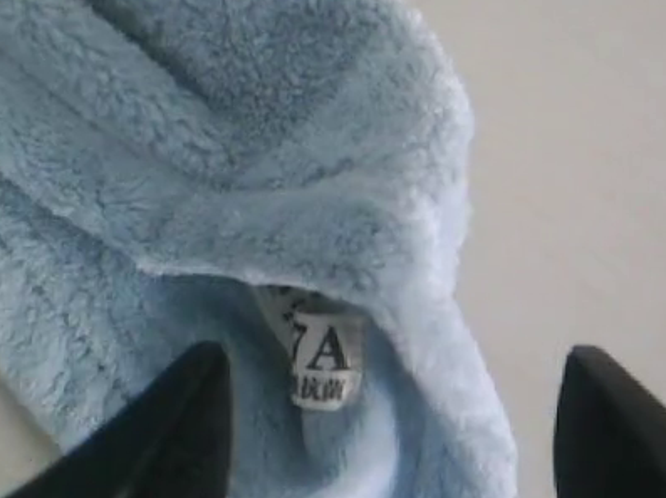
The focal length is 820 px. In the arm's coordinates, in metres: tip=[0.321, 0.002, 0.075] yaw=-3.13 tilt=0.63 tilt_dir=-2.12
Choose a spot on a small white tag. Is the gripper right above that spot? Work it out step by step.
Small white tag: pixel (321, 361)
Going straight down, the gripper lands at: (294, 381)
Error right in the image ≈ 0.005 m
Error up in the image ≈ 0.004 m
Image right, in the arm's axes = (cos(yaw), sin(yaw)) = (cos(-3.13), sin(-3.13)) = (-1.000, -0.012)
Image up, in the arm's axes = (-sin(yaw), cos(yaw)) = (0.012, -1.000)
Move = error right × image right + error up × image up = 0.005 × (-1.000, -0.012) + 0.004 × (0.012, -1.000) = (-0.005, -0.004) m
Target = tip + move = (0.321, 0.002) + (-0.005, -0.004) = (0.316, -0.002) m
Distance to move = √((-0.005)² + (-0.004)²) = 0.006 m
Lined up (within 0.02 m)? 0.006 < 0.02, so yes
